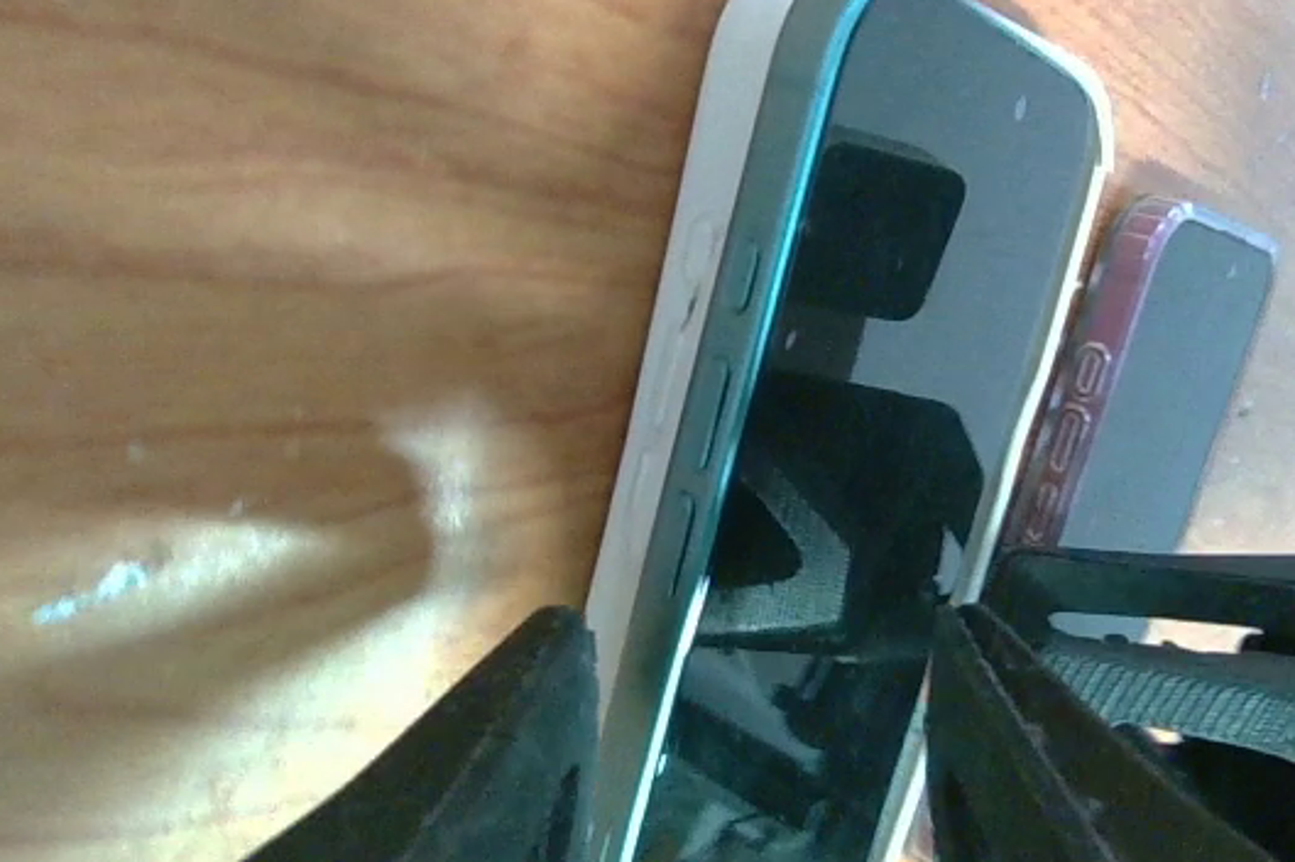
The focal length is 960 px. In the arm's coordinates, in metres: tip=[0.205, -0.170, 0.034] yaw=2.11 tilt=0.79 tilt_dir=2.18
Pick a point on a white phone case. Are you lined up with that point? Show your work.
White phone case: at (667, 385)
Going straight down, the gripper lands at: (683, 610)
Error right in the picture ≈ 0.007 m
Error up in the picture ≈ 0.021 m
Picture right, in the arm's axes = (cos(yaw), sin(yaw)) = (cos(2.11), sin(2.11)) = (-0.513, 0.858)
Picture up, in the arm's axes = (-sin(yaw), cos(yaw)) = (-0.858, -0.513)
Move = error right * picture right + error up * picture up = 0.007 * (-0.513, 0.858) + 0.021 * (-0.858, -0.513) = (-0.022, -0.005) m
Goal = tip + move = (0.205, -0.170) + (-0.022, -0.005) = (0.183, -0.175) m
Length of the move = sqrt((-0.022)^2 + (-0.005)^2) = 0.023 m
Lined up (within 0.02 m)? 0.023 >= 0.02, so no
